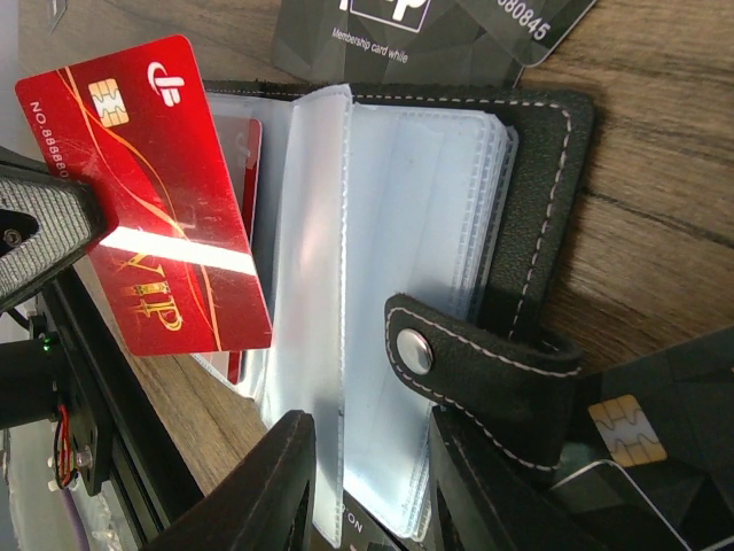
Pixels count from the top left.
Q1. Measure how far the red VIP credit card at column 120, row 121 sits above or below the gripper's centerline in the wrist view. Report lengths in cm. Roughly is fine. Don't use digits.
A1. Up six centimetres

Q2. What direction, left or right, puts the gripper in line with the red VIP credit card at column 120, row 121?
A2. Left

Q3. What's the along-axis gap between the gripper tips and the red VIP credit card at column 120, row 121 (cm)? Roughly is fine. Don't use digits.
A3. Five centimetres

